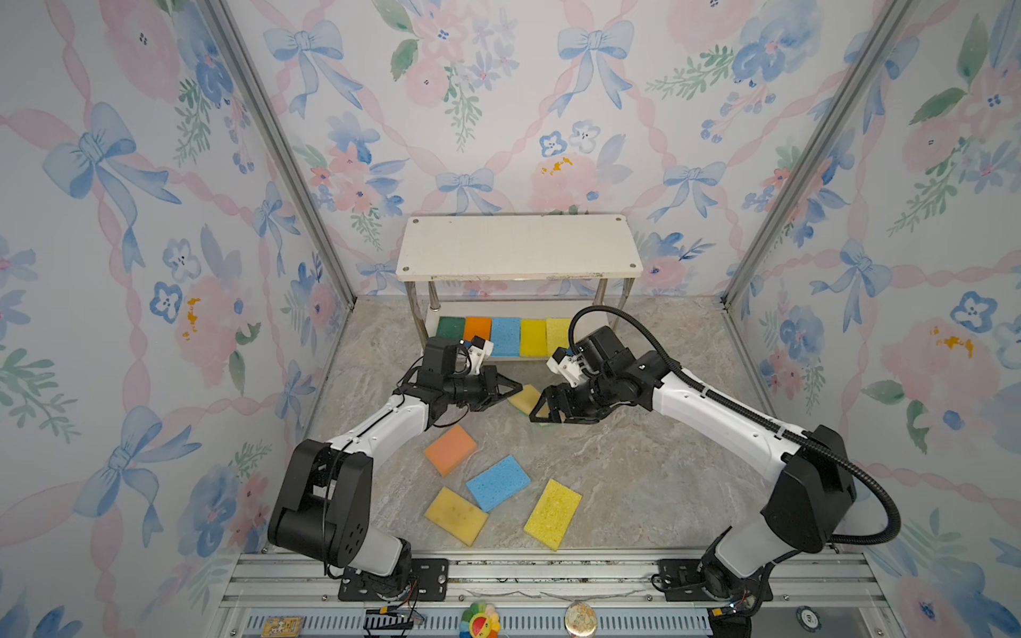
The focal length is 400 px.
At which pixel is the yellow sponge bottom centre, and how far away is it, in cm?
(550, 521), 81.4 cm
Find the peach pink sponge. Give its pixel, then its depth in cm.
(449, 451), 90.9 cm
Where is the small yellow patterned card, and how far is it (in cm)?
(272, 625), 70.1 cm
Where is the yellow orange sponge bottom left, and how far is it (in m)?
(459, 518), 0.813 m
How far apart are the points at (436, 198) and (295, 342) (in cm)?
50.6
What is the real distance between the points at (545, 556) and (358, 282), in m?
0.920
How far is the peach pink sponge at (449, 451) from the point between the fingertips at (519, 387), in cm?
23.2
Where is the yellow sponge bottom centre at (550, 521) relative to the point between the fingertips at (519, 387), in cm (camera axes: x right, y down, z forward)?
6.3, 27.0, -2.8
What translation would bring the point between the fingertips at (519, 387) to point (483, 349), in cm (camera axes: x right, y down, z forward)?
-7.5, -8.3, -1.7
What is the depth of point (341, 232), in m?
1.088
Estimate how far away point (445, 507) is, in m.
0.826
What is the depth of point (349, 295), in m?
1.234
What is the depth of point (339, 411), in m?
0.991
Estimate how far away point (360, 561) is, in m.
0.539
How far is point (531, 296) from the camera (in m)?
1.262
